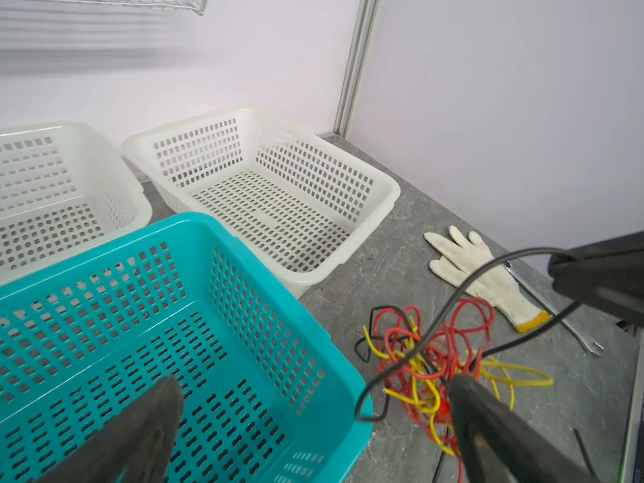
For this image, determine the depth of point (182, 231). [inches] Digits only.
11.1
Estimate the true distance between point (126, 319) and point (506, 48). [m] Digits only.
0.705
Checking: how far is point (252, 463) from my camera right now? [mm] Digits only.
246
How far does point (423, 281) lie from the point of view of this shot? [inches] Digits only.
17.6
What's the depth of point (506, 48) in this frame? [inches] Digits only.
19.6
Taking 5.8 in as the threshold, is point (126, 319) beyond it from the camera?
yes
